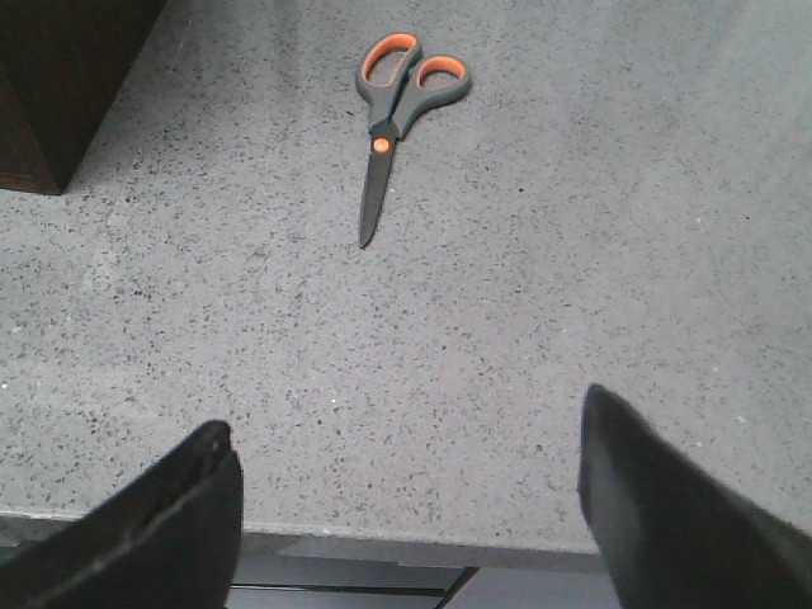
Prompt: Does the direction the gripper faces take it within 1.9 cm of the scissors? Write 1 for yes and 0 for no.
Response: 0

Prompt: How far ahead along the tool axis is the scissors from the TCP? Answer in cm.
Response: Approx. 35.0 cm.

